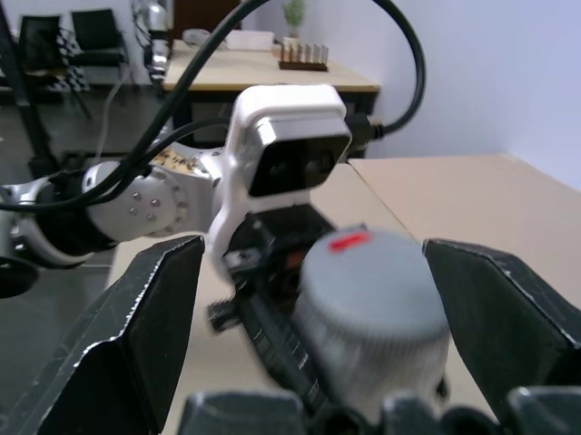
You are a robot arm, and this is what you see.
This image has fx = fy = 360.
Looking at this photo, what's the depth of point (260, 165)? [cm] 14.8 centimeters
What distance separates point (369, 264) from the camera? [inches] 4.7 inches
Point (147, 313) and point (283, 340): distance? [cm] 6.9 centimeters
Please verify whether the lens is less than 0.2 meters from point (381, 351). Yes
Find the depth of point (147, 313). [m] 0.064 meters
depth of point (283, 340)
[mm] 124 millimeters
